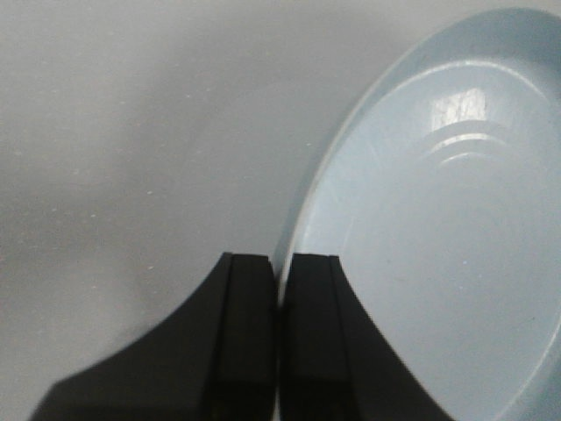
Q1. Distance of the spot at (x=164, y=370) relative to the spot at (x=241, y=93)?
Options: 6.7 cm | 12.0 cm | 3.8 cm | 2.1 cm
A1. 12.0 cm

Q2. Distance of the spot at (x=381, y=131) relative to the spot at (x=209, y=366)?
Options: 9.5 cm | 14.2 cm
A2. 9.5 cm

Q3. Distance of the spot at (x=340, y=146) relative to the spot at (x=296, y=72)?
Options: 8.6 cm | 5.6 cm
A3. 5.6 cm

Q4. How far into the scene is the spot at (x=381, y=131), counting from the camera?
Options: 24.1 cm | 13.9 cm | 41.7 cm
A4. 13.9 cm

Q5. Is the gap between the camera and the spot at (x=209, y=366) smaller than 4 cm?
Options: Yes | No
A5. No

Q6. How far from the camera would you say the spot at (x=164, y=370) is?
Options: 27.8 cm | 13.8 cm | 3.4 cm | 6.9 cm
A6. 6.9 cm

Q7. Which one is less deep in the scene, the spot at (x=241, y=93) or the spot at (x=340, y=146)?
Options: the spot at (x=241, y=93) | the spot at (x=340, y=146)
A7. the spot at (x=340, y=146)

